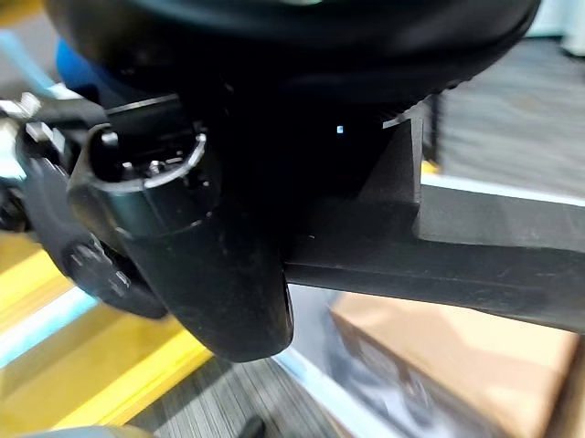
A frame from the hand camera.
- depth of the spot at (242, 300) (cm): 6.8
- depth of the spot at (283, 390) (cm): 74.2
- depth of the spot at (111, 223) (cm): 5.9
